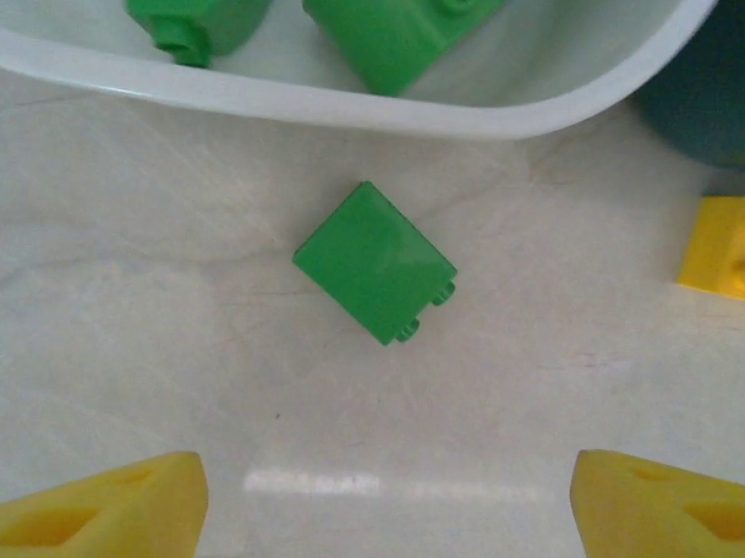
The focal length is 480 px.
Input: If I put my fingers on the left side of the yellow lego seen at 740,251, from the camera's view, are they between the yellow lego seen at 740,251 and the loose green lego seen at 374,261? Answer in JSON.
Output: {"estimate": "yes"}
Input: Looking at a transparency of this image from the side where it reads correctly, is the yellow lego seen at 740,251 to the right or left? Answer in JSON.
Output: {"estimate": "right"}
